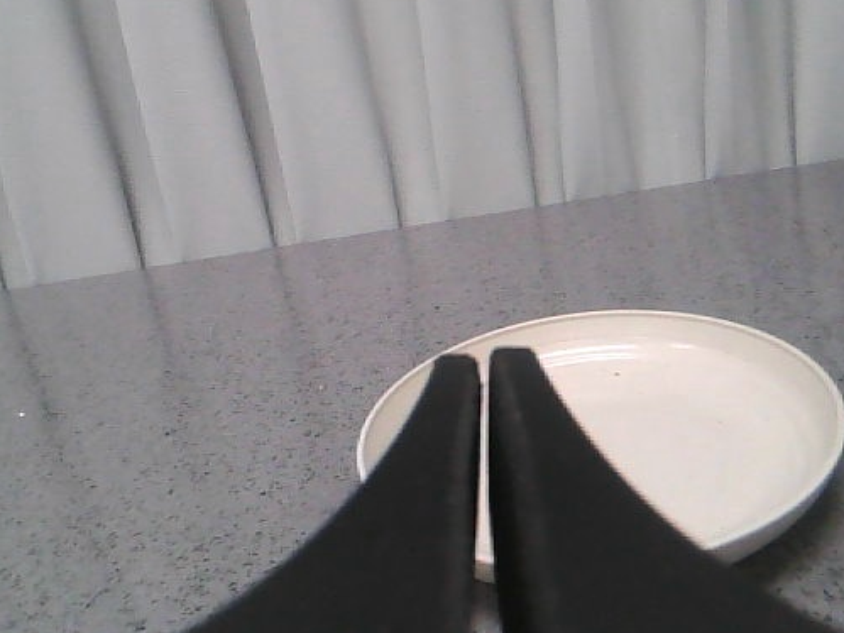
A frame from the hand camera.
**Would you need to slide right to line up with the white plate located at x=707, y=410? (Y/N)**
Y

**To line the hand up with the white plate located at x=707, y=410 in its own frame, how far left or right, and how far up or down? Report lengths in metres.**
You'd move 0.105 metres to the right and 0.154 metres down.

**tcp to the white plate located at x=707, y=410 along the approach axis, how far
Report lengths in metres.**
About 0.211 metres along the axis.

